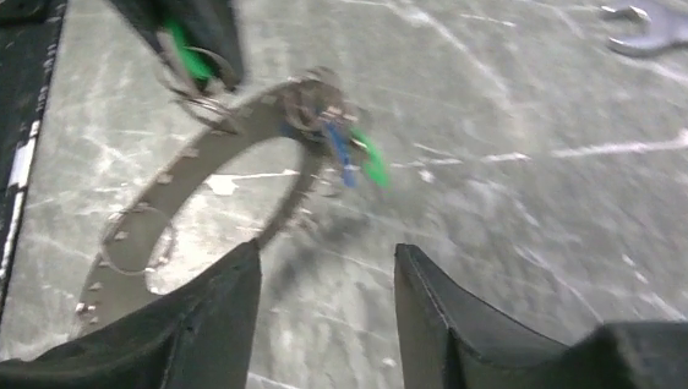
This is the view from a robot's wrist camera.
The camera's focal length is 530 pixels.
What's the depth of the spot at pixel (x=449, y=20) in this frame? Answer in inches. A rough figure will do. Approximately 14 in.
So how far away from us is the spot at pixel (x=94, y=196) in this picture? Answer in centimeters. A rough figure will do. Approximately 34 cm.
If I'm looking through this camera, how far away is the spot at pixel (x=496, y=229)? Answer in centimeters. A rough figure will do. Approximately 31 cm.
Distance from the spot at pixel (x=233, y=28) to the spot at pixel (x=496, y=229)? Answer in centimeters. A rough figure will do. Approximately 21 cm.
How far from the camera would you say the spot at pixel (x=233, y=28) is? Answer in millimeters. Approximately 147 mm.
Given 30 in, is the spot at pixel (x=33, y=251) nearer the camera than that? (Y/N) Y.
